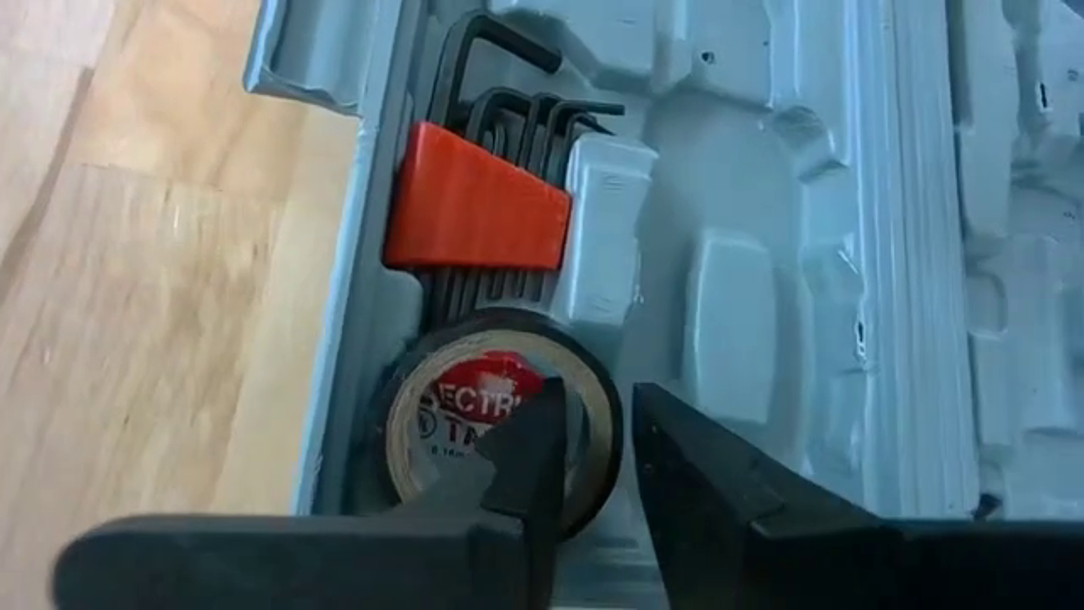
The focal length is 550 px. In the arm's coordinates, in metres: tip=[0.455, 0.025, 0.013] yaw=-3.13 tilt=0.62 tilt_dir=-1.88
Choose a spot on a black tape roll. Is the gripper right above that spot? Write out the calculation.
Black tape roll: pixel (466, 426)
Going straight down, the gripper lands at: (597, 405)
Gap right in the image ≈ -0.026 m
Gap up in the image ≈ -0.004 m
Image right, in the arm's axes = (cos(yaw), sin(yaw)) = (cos(-3.13), sin(-3.13)) = (-1.000, -0.012)
Image up, in the arm's axes = (-sin(yaw), cos(yaw)) = (0.012, -1.000)
Move = gap right * image right + gap up * image up = -0.026 * (-1.000, -0.012) + (-0.004) * (0.012, -1.000) = (0.026, 0.004) m
New position = tip + move = (0.455, 0.025) + (0.026, 0.004) = (0.481, 0.029) m
Distance to move = sqrt(0.026^2 + 0.004^2) = 0.026 m
Lined up (within 0.02 m)? 0.026 >= 0.02, so no
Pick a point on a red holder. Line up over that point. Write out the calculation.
Red holder: pixel (476, 210)
Going straight down, the gripper lands at: (597, 405)
Gap right in the image ≈ -0.026 m
Gap up in the image ≈ 0.035 m
Image right, in the arm's axes = (cos(yaw), sin(yaw)) = (cos(-3.13), sin(-3.13)) = (-1.000, -0.012)
Image up, in the arm's axes = (-sin(yaw), cos(yaw)) = (0.012, -1.000)
Move = gap right * image right + gap up * image up = -0.026 * (-1.000, -0.012) + 0.035 * (0.012, -1.000) = (0.026, -0.035) m
New position = tip + move = (0.455, 0.025) + (0.026, -0.035) = (0.481, -0.010) m
Distance to move = sqrt(0.026^2 + (-0.035)^2) = 0.044 m
Lined up to begin with (within 0.02 m)? 0.044 >= 0.02, so no
